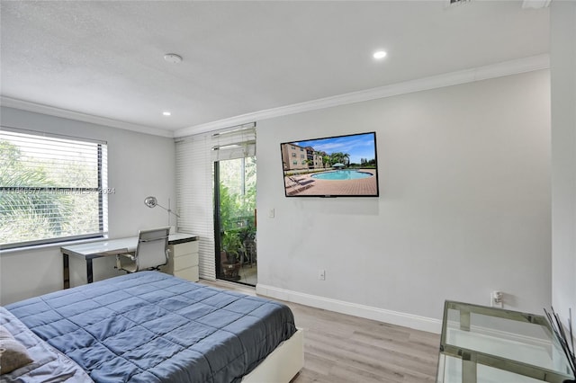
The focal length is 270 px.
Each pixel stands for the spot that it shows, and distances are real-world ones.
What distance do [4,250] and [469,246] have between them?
4.80 meters

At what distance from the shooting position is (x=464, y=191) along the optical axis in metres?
2.55

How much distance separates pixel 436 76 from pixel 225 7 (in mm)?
2039

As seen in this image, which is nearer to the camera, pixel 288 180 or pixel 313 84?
pixel 313 84

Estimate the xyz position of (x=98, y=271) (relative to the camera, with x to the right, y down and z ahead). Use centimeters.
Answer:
(-257, 108, 373)

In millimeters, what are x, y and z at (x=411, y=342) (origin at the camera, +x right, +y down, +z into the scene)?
(1131, 1386, 2512)

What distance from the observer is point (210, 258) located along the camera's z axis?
14.6ft

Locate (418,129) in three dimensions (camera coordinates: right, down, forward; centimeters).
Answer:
(131, -63, 276)

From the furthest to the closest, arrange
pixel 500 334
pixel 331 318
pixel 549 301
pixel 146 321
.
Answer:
pixel 331 318 → pixel 549 301 → pixel 146 321 → pixel 500 334

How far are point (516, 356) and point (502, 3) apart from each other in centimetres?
189

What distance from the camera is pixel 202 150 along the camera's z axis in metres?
4.52

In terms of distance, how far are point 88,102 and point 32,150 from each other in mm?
887

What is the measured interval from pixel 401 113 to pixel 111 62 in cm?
269

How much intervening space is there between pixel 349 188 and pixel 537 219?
162 centimetres

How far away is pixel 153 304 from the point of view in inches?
81.1

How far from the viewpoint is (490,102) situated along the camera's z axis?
244 cm

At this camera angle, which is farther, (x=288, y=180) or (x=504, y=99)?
(x=288, y=180)

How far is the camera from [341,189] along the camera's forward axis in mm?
3127

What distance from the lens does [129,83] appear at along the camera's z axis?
264 cm

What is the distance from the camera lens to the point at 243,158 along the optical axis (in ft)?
13.6

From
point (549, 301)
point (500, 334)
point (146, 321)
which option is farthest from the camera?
point (549, 301)

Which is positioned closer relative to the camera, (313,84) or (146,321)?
(146,321)

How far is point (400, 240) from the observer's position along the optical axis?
2848 mm
